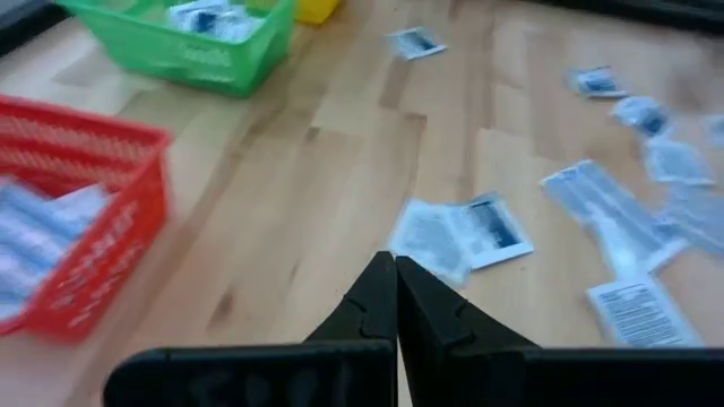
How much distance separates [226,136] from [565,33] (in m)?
0.40

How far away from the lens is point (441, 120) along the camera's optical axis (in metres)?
0.31

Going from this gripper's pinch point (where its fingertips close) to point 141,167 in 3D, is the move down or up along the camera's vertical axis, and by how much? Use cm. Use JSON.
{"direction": "up", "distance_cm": 3.8}

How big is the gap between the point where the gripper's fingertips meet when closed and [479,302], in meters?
0.12

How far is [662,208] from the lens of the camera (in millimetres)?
266

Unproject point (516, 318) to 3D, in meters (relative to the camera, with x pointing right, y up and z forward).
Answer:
(0.085, -0.063, 0.205)

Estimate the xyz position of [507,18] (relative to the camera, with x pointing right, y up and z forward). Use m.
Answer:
(0.169, 0.224, 0.433)

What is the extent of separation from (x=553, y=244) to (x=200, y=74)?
0.945 feet

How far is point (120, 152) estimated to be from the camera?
0.20 meters

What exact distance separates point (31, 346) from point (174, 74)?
21.3 cm

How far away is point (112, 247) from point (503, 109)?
0.31 meters

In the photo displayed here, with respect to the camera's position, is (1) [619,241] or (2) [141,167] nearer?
(2) [141,167]

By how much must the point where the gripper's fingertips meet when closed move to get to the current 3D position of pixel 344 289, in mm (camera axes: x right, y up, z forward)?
(-22, -28, 98)

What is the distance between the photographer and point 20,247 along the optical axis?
192 millimetres

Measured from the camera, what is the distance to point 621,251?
0.783 ft

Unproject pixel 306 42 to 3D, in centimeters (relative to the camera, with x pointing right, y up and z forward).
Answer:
(-5.9, 16.4, 36.5)

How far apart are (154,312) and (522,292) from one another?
0.671 feet

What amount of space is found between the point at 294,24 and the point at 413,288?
1.240 feet

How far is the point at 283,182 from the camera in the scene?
252mm

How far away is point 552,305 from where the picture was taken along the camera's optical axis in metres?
0.21

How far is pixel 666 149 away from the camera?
1.012 feet

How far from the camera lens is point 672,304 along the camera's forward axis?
218 mm

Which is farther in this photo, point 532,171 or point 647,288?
point 532,171

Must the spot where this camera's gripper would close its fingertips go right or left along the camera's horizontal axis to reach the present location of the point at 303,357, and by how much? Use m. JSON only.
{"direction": "left", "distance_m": 0.016}

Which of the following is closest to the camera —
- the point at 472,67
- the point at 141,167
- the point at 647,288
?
the point at 141,167

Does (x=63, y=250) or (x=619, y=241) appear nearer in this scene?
(x=63, y=250)

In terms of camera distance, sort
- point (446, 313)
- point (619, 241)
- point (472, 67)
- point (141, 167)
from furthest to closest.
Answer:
point (472, 67)
point (619, 241)
point (141, 167)
point (446, 313)
